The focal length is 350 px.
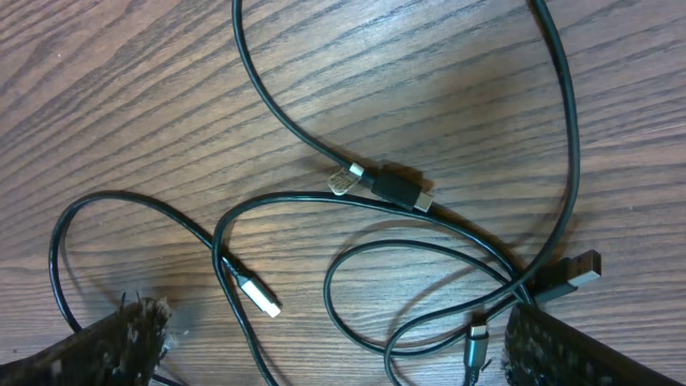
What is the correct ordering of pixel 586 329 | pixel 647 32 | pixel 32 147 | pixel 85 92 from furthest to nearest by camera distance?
pixel 32 147
pixel 85 92
pixel 586 329
pixel 647 32

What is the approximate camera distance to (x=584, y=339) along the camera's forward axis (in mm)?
71

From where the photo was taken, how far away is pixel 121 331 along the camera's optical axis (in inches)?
2.95

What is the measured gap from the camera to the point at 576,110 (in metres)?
0.135

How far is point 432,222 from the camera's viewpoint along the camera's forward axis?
164 millimetres

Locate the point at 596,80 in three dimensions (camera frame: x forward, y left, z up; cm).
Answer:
(13.0, -9.7, 4.2)

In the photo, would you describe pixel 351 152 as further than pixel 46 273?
No

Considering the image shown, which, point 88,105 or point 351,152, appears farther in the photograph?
point 88,105

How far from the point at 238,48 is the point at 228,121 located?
1.41 inches

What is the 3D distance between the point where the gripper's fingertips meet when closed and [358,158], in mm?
87

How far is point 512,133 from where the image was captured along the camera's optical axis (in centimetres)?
14.4

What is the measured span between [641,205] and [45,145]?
0.317 m

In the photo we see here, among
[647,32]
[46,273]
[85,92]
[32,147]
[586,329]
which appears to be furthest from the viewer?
[46,273]

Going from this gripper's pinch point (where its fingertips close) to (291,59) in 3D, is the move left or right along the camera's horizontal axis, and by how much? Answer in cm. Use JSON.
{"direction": "left", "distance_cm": 2.2}

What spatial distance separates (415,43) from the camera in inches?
5.55

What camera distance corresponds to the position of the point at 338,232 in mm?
183

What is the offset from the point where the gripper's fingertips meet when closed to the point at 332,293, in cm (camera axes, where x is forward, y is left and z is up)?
(10.5, 0.4, -2.4)

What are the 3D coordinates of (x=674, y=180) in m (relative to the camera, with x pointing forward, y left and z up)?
(0.136, -0.132, 0.004)

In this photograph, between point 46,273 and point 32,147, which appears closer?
point 32,147

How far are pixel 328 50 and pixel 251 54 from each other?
0.037 meters

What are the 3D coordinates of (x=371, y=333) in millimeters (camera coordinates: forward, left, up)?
(204, -18, -84)

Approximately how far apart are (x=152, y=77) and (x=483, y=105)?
160 mm

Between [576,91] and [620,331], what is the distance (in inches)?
4.66

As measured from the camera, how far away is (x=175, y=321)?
0.802 ft

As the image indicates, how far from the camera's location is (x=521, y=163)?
14.8 centimetres

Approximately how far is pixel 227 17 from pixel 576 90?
0.489 ft

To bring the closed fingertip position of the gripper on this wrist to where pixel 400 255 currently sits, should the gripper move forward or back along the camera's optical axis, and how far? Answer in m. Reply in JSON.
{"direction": "forward", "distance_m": 0.084}
